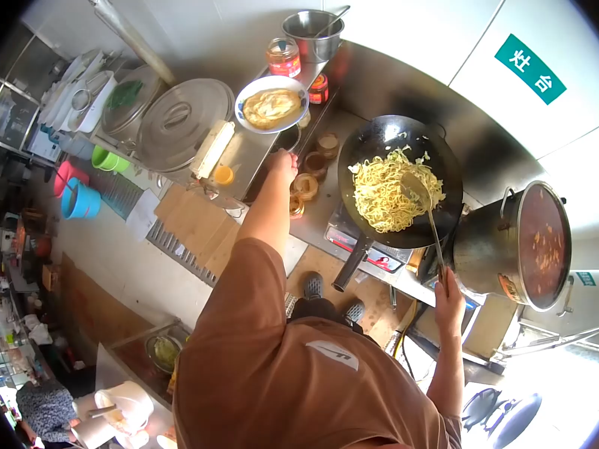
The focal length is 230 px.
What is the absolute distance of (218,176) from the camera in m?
0.474

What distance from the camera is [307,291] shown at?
125.7 centimetres

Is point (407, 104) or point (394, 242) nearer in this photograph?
point (394, 242)

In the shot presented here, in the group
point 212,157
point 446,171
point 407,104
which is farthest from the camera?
point 407,104

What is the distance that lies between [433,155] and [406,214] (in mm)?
211

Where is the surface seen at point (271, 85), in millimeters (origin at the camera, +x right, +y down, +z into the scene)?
(-69, -334, 483)

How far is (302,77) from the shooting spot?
527 millimetres

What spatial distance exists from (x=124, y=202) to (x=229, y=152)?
60.57 inches

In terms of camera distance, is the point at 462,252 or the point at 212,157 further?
the point at 462,252

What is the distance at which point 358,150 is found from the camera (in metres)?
0.629

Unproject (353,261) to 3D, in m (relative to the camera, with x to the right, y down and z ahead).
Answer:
(0.128, 0.089, 0.541)

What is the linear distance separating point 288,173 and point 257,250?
0.234 m

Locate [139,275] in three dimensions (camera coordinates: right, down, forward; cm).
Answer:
(-119.1, 37.0, 138.7)

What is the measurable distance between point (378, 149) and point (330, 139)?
0.601 feet

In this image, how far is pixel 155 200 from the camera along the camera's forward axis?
56.32 inches

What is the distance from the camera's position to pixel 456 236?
0.708m

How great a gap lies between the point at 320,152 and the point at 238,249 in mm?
538

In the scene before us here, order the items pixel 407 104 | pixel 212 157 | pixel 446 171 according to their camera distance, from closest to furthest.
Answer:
pixel 212 157
pixel 446 171
pixel 407 104

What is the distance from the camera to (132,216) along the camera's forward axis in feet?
4.692

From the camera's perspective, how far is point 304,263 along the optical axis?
4.314 feet

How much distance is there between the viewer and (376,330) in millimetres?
1221

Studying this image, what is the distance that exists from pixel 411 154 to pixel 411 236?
0.860 feet

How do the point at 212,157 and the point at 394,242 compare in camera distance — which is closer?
the point at 212,157
